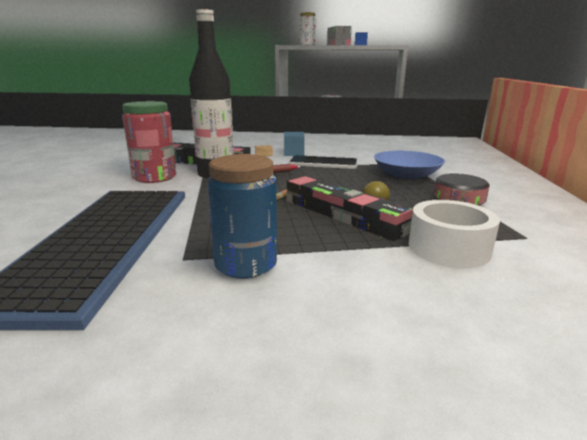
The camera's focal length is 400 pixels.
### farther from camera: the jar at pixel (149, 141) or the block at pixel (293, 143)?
Farther: the block

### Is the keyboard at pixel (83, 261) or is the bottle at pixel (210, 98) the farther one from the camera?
It's the bottle.

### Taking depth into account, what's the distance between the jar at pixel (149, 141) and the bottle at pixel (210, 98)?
Somewhere around 0.137 meters.

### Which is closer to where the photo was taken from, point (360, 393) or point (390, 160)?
Point (360, 393), it seems.

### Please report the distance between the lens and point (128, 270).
The camera is 0.448 meters from point (128, 270).

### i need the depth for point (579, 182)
About 0.732 meters.

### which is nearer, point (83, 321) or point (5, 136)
It's point (83, 321).

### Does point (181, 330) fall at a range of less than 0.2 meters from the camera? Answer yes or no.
no

